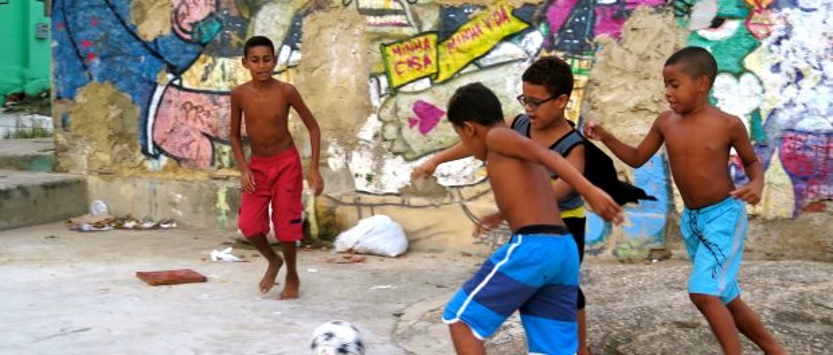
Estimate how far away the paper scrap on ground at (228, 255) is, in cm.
689.5
